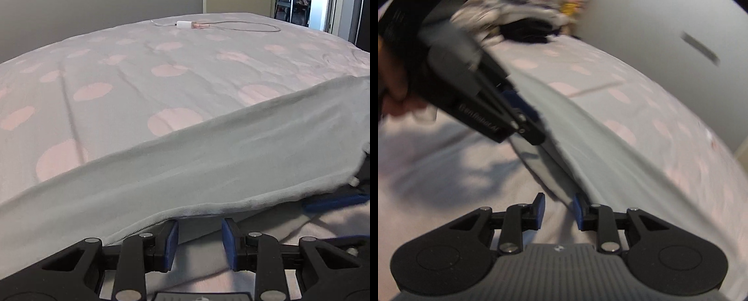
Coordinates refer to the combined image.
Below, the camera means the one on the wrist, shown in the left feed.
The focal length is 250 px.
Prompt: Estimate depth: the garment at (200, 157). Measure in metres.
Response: 0.256

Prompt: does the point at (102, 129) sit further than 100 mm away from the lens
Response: Yes

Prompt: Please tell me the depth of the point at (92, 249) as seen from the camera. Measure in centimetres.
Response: 8.6

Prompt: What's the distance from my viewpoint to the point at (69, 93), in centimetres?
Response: 40.2

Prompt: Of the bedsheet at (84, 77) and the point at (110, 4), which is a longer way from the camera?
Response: point at (110, 4)

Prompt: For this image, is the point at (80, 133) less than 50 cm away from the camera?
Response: Yes

